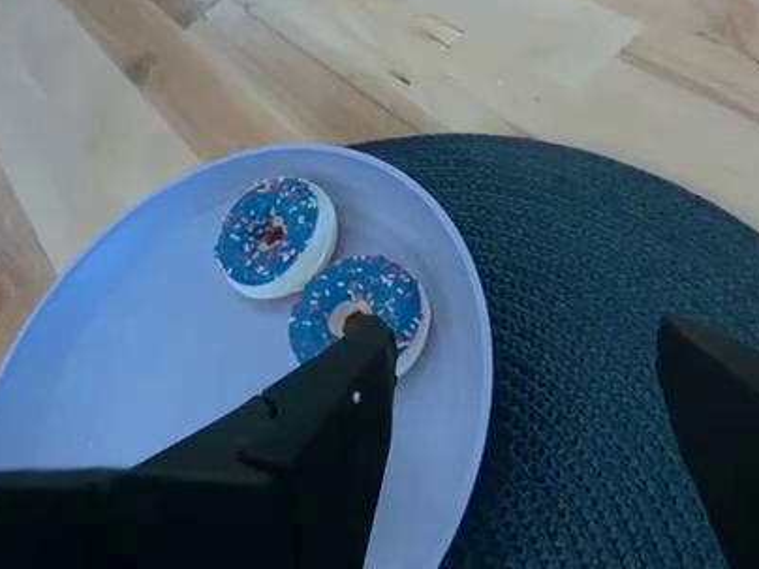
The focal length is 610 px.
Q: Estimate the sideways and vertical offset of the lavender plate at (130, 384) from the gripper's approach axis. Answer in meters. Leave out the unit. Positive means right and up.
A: -0.142, -0.081
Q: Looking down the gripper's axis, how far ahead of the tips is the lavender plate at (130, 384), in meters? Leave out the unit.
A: 0.103
